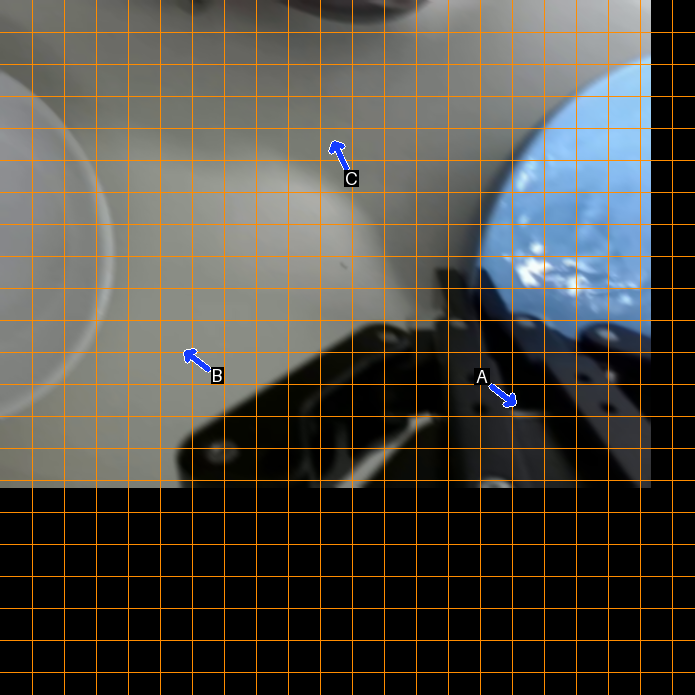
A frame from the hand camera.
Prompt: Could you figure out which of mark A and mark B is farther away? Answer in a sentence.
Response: Mark B is farther.

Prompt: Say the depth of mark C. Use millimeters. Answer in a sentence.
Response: It's 210 millimetres away.

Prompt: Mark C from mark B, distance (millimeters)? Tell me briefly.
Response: Just about 110 millimetres.

